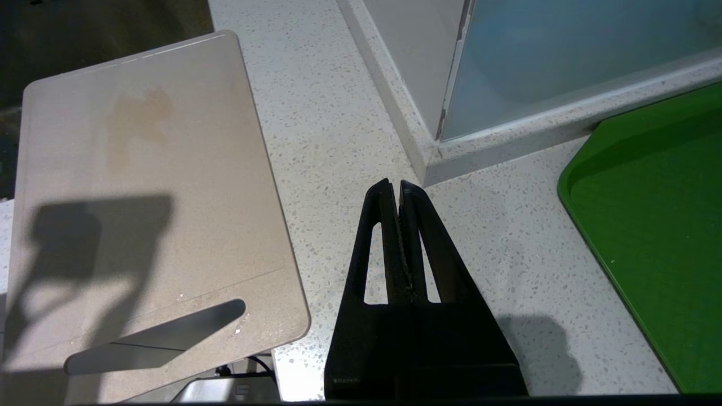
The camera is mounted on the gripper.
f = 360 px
Distance of the point at (x=295, y=234) from the lens (cm)?
33.0
Quick one: the point at (x=436, y=114) or the point at (x=497, y=175), which is farther out from the camera?
point at (x=497, y=175)
What is the distance between the camera and the point at (x=223, y=177) (cm)?
35.7
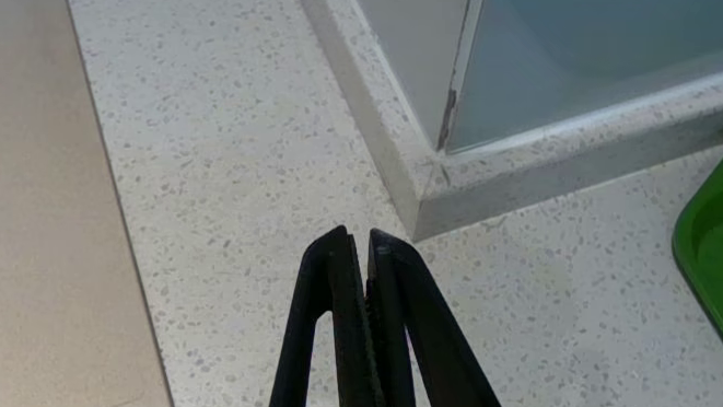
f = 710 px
Distance of the point at (x=111, y=71) from the lens (cm)?
40.6
Quick one: the point at (x=240, y=293) or the point at (x=205, y=78), which is farther out from the camera?
point at (x=205, y=78)
What is the distance between the camera and the point at (x=525, y=309) (cm)?
33.5
